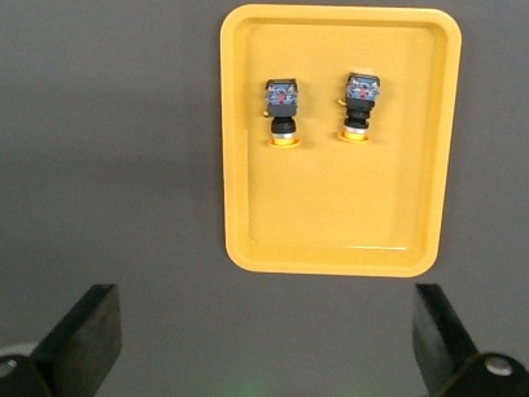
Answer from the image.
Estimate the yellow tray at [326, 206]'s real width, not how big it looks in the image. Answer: 10.4in
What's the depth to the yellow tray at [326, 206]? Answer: 25.2in
